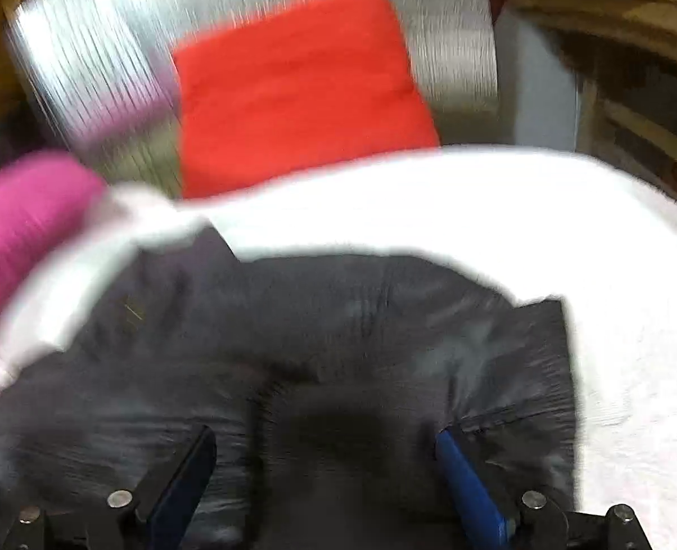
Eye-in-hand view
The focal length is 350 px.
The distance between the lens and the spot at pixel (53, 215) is 28.5cm.
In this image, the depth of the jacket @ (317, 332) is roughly 17.7cm.
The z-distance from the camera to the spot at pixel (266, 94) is 47.4cm.
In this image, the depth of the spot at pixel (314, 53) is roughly 46.8cm.
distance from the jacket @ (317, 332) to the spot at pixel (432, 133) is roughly 43.8cm
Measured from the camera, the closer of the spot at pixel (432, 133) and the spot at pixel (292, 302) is the spot at pixel (292, 302).
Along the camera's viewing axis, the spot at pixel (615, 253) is 21.6cm out.
